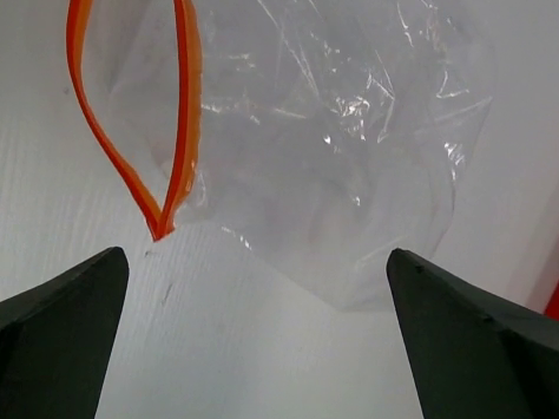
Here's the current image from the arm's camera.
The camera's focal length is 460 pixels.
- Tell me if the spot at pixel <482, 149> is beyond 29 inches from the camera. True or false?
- false
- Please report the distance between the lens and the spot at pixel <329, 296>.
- roughly 13.7 inches
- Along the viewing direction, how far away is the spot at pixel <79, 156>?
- roughly 10.3 inches
